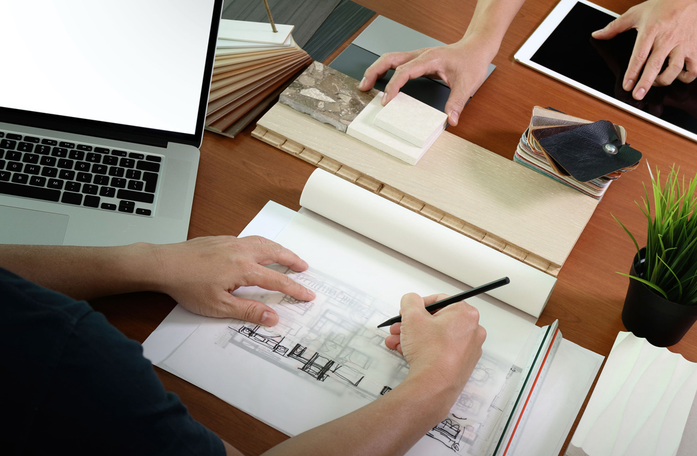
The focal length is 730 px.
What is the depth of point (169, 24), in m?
0.84
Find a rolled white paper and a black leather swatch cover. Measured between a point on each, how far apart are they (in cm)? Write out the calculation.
Rolled white paper: at (425, 241), depth ≈ 81.1 cm
Black leather swatch cover: at (588, 149), depth ≈ 85.7 cm
Offset across the image ≈ 22.4 cm
Depth offset = 85.7 − 81.1 = 4.6 cm
Straight-line distance = √(offset across the image² + depth offset²) = √(22.4² + 4.6²) = 22.9 cm
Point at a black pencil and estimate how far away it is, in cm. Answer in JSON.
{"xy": [454, 299], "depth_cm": 75.6}
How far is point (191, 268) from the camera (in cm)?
76.6
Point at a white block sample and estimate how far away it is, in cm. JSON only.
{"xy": [383, 136], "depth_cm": 90.9}
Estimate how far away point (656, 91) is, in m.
1.04
